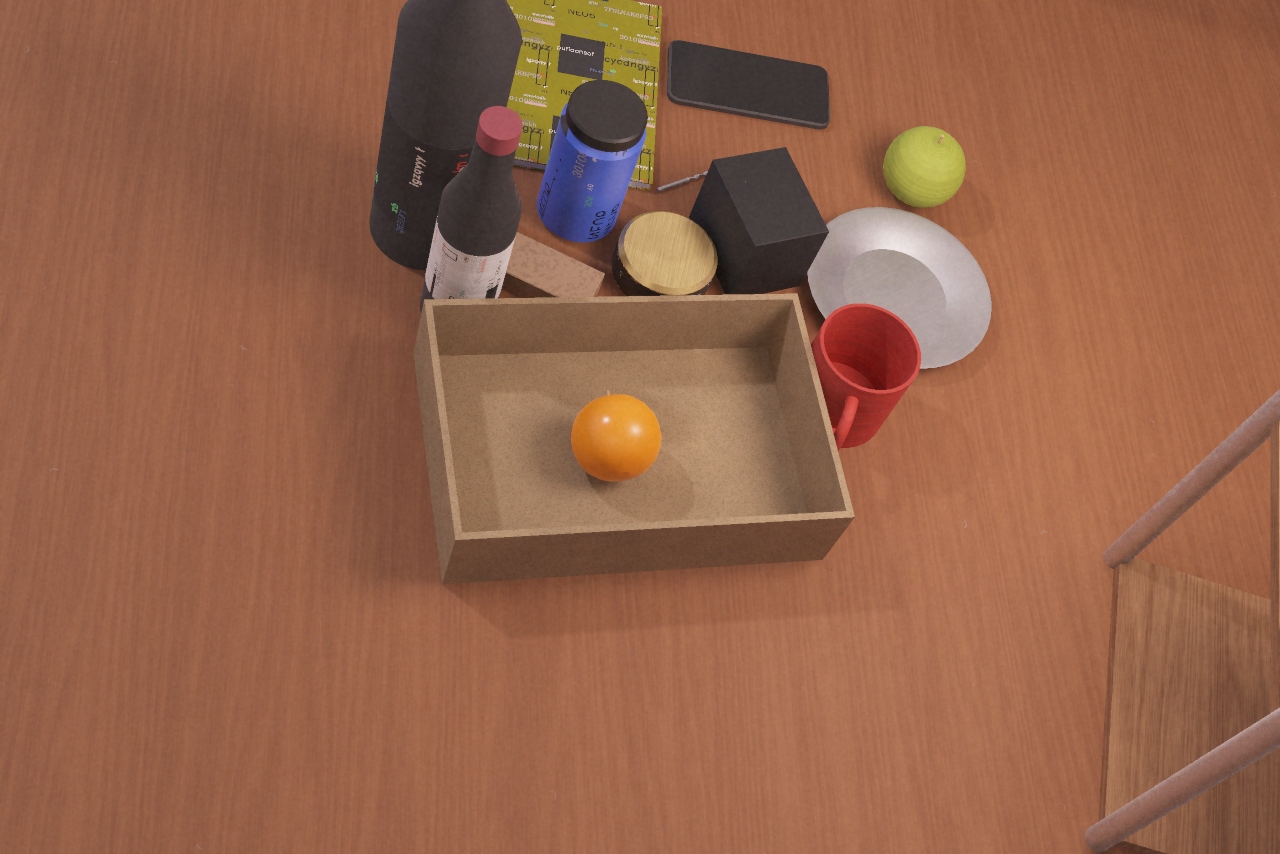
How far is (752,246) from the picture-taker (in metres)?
1.324

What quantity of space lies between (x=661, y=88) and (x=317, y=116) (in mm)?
314

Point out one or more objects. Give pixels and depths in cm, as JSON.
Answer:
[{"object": "bottle", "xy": [477, 216], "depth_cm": 117.8}, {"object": "box", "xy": [759, 222], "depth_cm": 133.2}]

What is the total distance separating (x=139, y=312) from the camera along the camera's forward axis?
1.253 meters

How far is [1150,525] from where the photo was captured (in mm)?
1279

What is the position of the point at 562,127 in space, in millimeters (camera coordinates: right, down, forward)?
(-61, -236, 1289)

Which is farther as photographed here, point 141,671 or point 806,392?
point 806,392

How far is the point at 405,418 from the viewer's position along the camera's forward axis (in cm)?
126.0

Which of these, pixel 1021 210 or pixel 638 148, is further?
pixel 1021 210

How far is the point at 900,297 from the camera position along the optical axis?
1426mm

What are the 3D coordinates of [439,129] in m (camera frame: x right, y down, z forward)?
(-0.145, -0.215, 1.183)

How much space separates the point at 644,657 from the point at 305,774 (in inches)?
10.17

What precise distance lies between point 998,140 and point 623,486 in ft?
1.817

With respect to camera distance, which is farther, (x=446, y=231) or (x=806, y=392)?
(x=806, y=392)

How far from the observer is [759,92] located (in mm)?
1504

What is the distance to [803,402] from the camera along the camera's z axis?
1294 mm

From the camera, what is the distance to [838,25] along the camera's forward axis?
1.583 metres

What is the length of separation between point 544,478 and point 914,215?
44.1 centimetres
